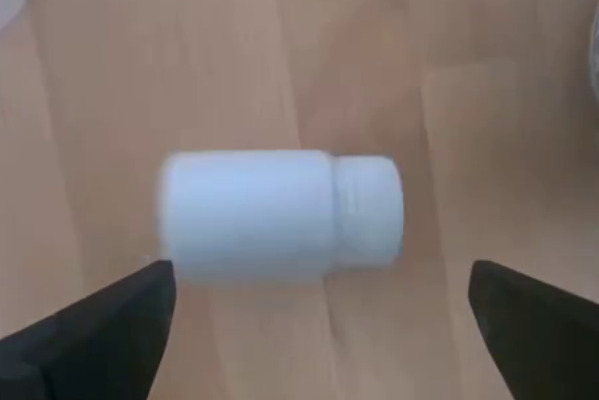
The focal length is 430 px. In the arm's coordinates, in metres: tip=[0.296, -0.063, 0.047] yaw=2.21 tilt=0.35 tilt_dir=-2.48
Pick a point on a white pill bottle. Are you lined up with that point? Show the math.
White pill bottle: pixel (277, 212)
Spot straight below the gripper: (301, 260)
Gap right in the image ≈ -0.010 m
Gap up in the image ≈ 0.019 m
Image right, in the arm's axes = (cos(yaw), sin(yaw)) = (cos(2.21), sin(2.21)) = (-0.597, 0.803)
Image up, in the arm's axes = (-sin(yaw), cos(yaw)) = (-0.803, -0.597)
Move = gap right · image right + gap up · image up = -0.010 · (-0.597, 0.803) + 0.019 · (-0.803, -0.597) = (-0.009, -0.019) m
Goal = tip + move = (0.296, -0.063) + (-0.009, -0.019) = (0.287, -0.082) m
Distance to move = √((-0.009)² + (-0.019)²) = 0.021 m
Lined up (within 0.02 m)? 0.021 ≥ 0.02, so no
